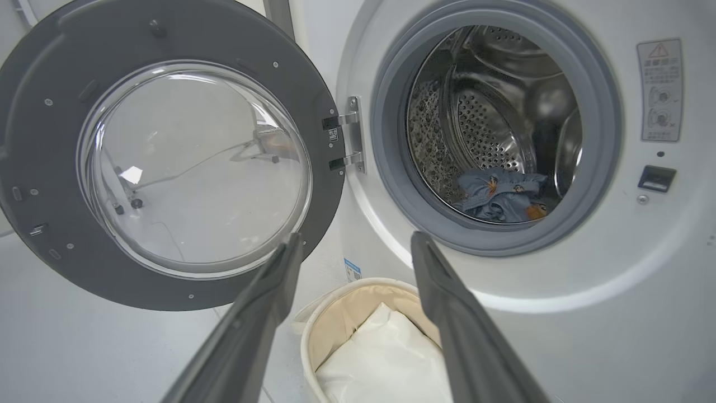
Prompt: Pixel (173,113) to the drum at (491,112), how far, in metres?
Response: 0.648 m.

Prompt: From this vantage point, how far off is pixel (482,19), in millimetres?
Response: 293 mm.

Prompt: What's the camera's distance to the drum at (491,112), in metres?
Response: 0.656 m.

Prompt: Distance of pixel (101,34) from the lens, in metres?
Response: 0.290 m.

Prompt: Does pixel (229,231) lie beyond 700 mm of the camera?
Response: No.

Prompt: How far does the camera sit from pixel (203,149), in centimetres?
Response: 38.5 cm.

